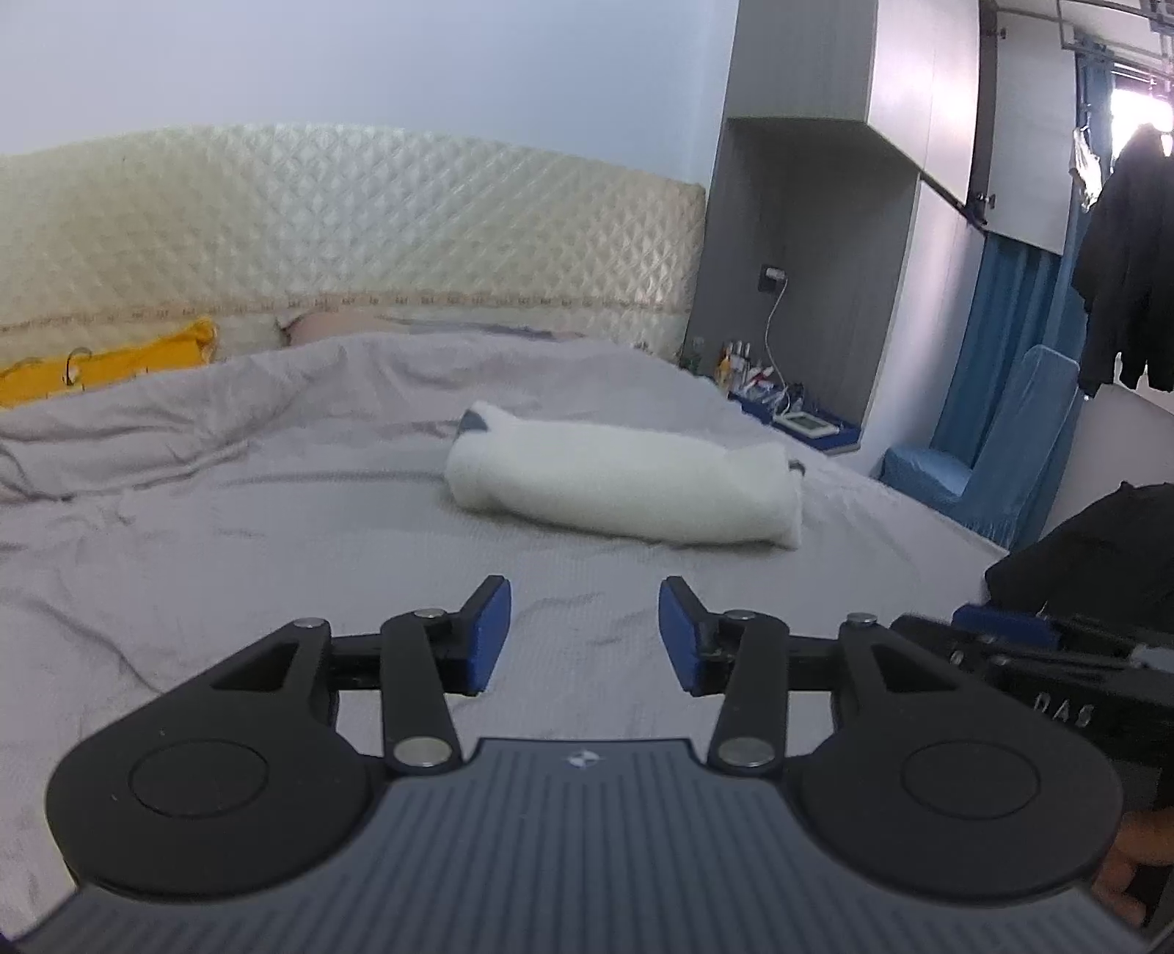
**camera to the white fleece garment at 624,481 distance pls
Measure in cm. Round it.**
roughly 63cm

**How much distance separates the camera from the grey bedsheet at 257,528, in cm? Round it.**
roughly 52cm

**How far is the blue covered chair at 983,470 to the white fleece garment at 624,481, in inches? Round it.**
roughly 48in

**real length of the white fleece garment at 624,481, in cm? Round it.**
roughly 44cm

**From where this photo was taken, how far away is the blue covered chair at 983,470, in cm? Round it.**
roughly 124cm

